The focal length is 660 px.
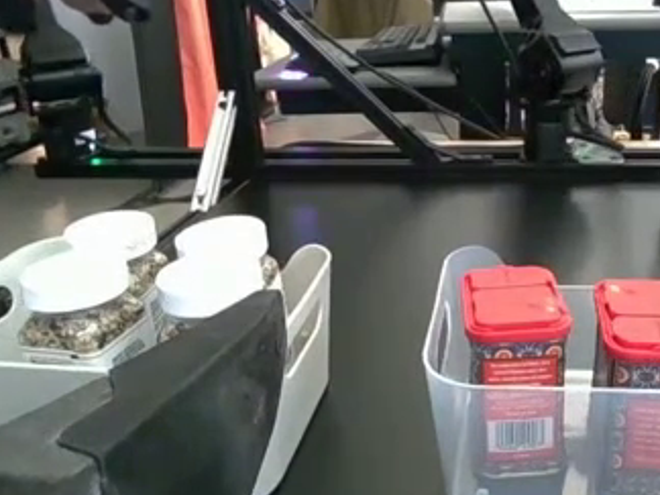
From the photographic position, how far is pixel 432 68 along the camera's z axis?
1063 millimetres

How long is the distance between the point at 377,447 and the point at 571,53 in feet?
1.60

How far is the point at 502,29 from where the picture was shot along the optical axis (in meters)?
0.94

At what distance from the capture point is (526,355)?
276 mm

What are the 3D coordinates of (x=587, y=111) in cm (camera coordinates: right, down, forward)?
(29.7, -15.7, 72.5)

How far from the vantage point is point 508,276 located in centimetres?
31.1

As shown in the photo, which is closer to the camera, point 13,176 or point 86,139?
point 86,139

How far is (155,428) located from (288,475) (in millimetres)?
269

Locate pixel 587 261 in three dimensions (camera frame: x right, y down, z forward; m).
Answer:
(0.202, 0.012, 0.498)

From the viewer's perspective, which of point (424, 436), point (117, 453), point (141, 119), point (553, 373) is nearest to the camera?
point (117, 453)

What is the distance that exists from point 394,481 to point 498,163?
472 mm

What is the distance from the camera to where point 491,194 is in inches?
26.15

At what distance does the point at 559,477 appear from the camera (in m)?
0.26

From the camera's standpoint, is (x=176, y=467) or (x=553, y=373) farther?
(x=553, y=373)

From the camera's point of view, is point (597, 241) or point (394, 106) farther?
point (394, 106)

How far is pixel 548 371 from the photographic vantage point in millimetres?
277

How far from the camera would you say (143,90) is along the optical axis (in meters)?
2.70

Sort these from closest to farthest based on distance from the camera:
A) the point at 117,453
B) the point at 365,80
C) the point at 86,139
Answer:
the point at 117,453 → the point at 86,139 → the point at 365,80

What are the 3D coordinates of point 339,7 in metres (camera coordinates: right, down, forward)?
(0.037, -0.850, 2.329)

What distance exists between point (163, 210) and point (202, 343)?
0.63 m

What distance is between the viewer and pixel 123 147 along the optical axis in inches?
33.20

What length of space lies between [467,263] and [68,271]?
192mm

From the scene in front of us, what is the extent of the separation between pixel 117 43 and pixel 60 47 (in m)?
2.09
